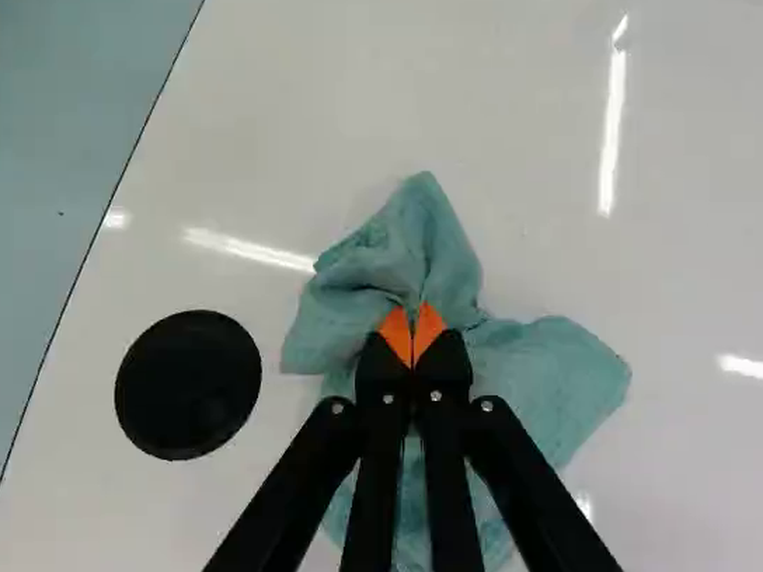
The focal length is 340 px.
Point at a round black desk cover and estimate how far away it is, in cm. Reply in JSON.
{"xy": [187, 383], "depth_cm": 20.9}
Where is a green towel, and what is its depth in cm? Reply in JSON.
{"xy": [544, 376], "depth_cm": 20.0}
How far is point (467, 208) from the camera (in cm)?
25.2
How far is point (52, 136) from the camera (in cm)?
106.8
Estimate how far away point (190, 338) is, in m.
0.217
